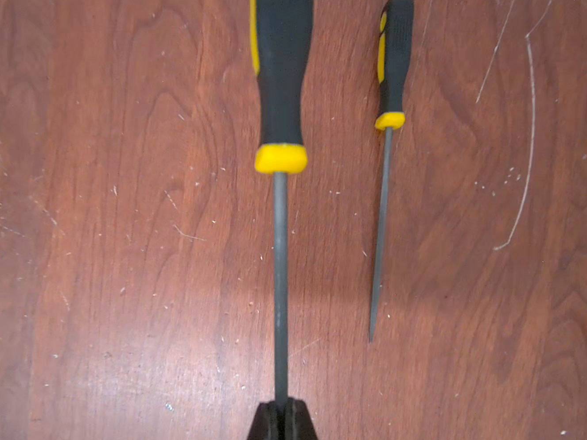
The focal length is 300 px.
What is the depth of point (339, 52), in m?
0.17
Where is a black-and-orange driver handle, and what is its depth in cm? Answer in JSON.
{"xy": [396, 19], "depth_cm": 15.1}
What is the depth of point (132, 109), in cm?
17.2
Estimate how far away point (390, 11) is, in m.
0.15
